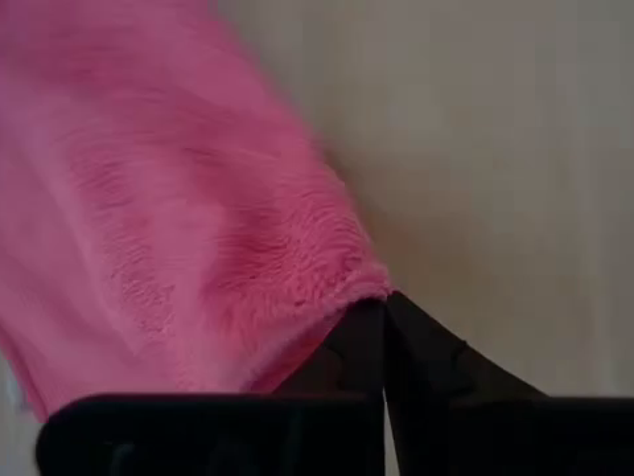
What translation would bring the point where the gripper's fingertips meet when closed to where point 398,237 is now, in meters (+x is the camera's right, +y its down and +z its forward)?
(0.012, -0.020, 0.047)

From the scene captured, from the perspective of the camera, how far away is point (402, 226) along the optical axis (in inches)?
6.09

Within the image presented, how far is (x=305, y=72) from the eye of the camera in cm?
16.4

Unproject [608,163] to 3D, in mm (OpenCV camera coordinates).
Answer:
(101, -26, 141)

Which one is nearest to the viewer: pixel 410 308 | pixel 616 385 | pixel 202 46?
pixel 410 308

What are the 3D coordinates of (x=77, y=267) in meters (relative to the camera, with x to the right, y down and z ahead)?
(-0.092, 0.012, 0.171)

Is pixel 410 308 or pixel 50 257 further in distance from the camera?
pixel 50 257

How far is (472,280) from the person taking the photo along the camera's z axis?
14.9 centimetres

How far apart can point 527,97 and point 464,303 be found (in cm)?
7.7

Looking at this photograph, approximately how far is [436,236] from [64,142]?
5.68 inches

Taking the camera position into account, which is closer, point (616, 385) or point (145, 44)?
point (616, 385)

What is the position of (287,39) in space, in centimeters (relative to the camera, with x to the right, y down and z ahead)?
(-1.1, -7.6, 16.5)

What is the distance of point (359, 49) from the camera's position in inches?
6.28

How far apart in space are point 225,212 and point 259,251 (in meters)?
0.02

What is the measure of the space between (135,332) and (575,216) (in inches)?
6.36

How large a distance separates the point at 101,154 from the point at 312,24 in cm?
9.3

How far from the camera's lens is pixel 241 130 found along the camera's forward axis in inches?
6.22

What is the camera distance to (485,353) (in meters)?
0.15

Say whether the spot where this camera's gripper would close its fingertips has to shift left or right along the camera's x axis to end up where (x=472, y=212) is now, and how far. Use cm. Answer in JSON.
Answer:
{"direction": "right", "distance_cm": 3.8}

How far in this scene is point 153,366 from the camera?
0.16m

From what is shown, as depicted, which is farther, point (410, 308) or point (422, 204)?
point (422, 204)

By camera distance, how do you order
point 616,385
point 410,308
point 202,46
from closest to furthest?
point 410,308
point 616,385
point 202,46

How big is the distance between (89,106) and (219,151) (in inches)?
2.20

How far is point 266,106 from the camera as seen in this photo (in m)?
0.16

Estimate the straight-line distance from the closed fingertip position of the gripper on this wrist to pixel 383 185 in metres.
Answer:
0.06

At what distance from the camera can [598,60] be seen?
14.2 cm

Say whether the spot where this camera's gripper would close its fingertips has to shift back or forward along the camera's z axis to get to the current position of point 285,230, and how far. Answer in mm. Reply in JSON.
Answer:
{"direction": "forward", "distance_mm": 34}
